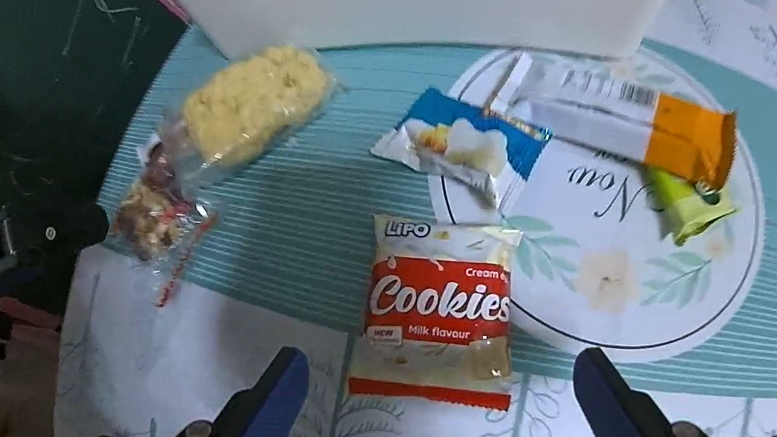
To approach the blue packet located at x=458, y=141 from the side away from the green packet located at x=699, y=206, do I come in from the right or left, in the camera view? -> Left
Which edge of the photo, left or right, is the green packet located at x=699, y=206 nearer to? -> Right
